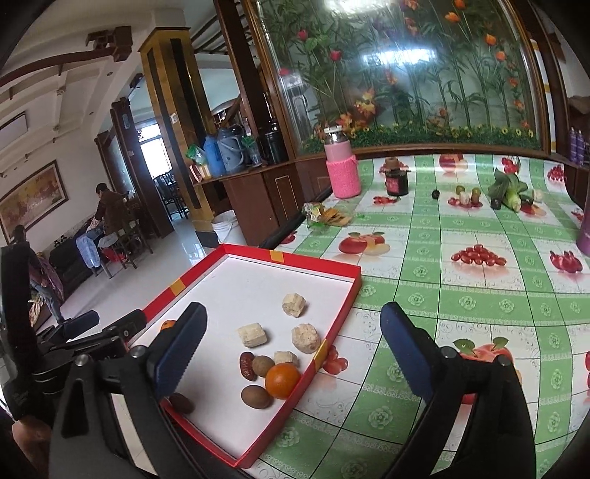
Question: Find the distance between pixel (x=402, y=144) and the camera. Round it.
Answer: ~1.1 meters

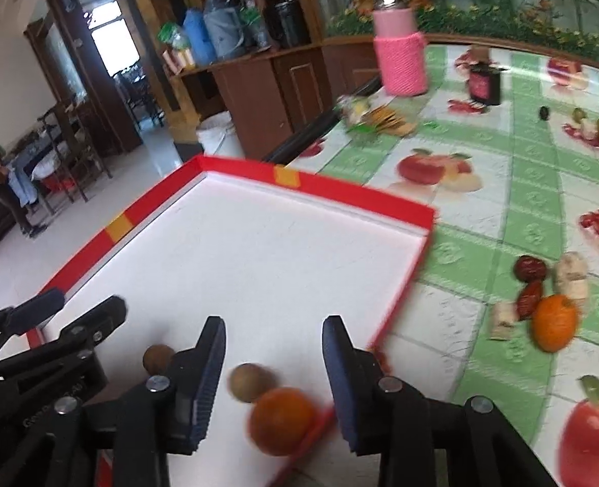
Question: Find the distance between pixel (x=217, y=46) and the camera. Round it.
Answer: ~1.3 meters

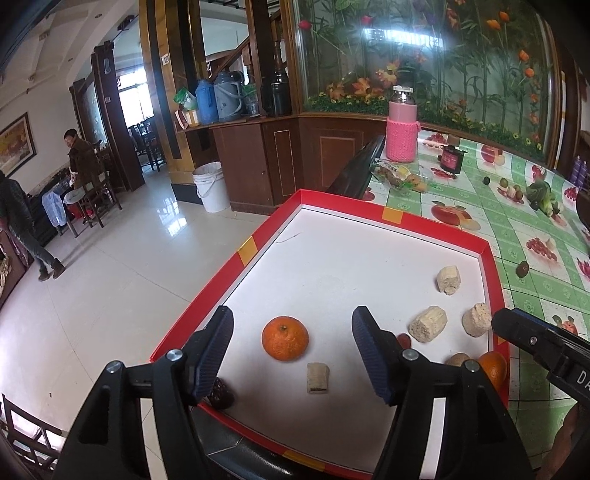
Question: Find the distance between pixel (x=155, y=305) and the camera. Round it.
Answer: ~1.1 meters

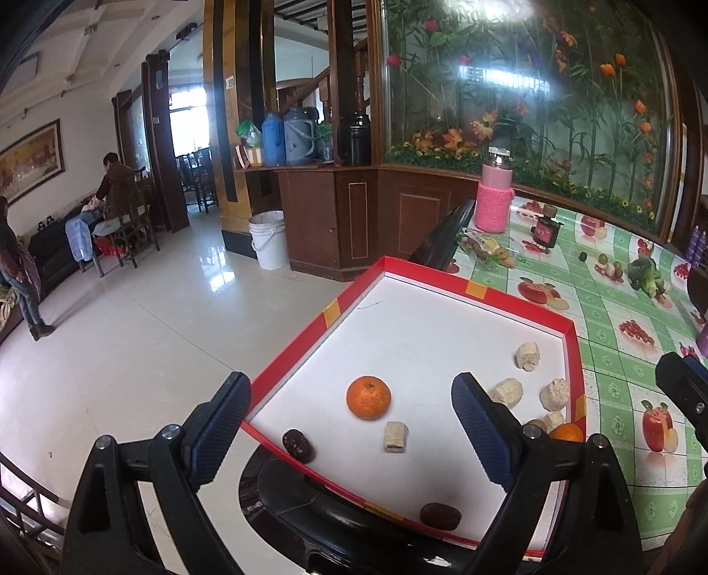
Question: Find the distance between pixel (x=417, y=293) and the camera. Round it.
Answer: ~0.3 meters

